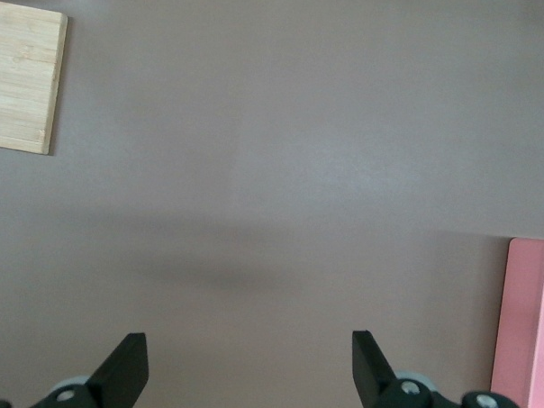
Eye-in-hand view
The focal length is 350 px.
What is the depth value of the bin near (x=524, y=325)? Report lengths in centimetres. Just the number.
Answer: 50.5
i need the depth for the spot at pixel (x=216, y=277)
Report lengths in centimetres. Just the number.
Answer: 59.6
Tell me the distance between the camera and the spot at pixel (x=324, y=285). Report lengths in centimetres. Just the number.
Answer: 58.7
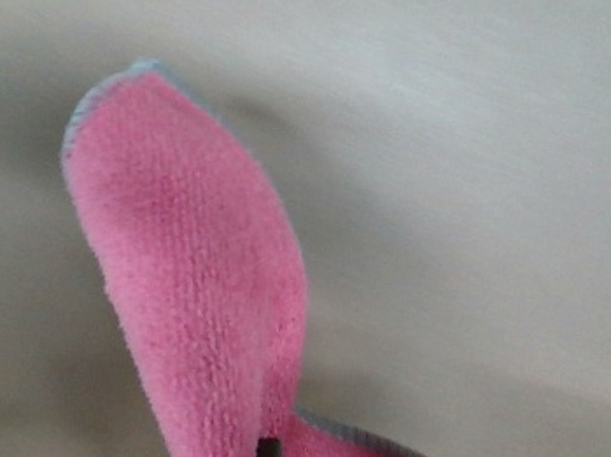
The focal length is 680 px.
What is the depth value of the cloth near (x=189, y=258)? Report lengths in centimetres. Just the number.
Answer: 13.6
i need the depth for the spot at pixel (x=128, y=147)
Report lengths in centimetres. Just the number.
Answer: 14.8
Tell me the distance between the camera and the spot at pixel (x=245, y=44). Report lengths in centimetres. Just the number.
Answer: 21.7
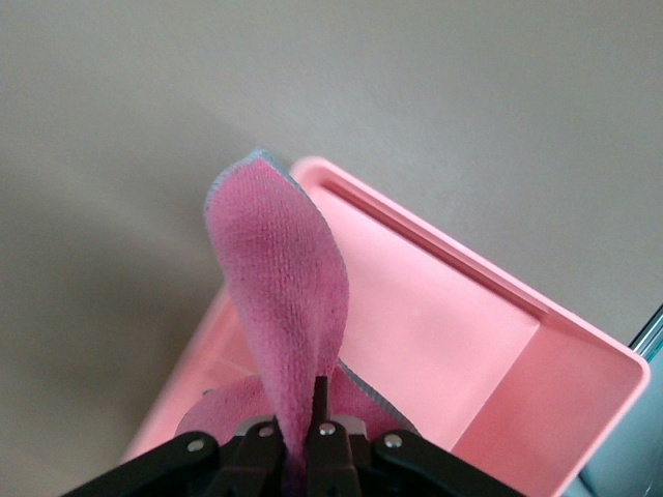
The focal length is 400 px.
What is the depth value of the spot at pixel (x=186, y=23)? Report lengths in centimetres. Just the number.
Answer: 29.7
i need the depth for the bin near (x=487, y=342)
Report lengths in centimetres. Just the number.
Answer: 33.4
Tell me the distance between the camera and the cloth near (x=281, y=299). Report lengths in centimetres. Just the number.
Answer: 13.1
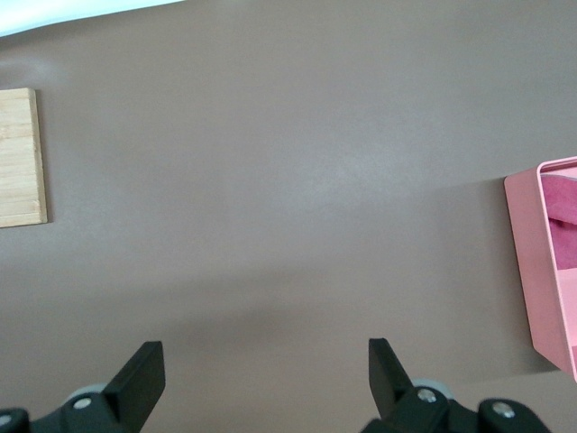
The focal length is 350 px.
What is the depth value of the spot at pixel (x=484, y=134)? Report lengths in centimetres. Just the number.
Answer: 58.7
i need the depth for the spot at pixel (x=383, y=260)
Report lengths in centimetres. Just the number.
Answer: 59.4
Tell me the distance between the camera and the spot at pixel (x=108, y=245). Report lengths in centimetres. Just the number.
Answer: 61.4
